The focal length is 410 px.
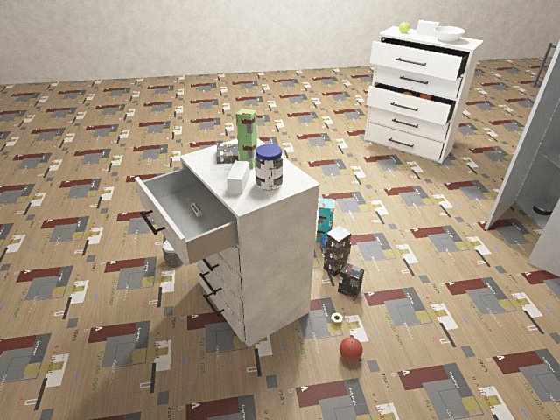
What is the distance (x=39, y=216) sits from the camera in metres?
2.079

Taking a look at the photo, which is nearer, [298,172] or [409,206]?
[298,172]

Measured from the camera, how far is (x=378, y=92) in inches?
96.06

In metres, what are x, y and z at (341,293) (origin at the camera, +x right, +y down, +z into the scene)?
(0.252, 0.342, 1.687)

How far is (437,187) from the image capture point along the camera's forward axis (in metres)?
2.308

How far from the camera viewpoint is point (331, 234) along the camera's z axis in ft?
5.486

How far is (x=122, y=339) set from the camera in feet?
4.954

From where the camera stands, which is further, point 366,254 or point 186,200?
point 366,254

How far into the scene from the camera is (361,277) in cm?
163.4

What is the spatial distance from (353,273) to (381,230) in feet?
1.549

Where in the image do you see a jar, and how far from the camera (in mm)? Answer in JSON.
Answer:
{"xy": [269, 166], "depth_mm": 1166}

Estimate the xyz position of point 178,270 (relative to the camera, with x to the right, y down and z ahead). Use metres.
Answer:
(-0.442, 0.263, 1.786)

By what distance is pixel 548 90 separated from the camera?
163.6cm

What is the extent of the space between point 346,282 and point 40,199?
5.470 ft

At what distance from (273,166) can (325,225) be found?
0.756 metres

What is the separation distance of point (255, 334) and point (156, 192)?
0.607 metres

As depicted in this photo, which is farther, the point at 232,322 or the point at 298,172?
the point at 232,322

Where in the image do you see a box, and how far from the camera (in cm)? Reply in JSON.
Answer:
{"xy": [350, 280], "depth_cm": 162.0}

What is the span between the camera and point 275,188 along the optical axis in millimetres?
1217
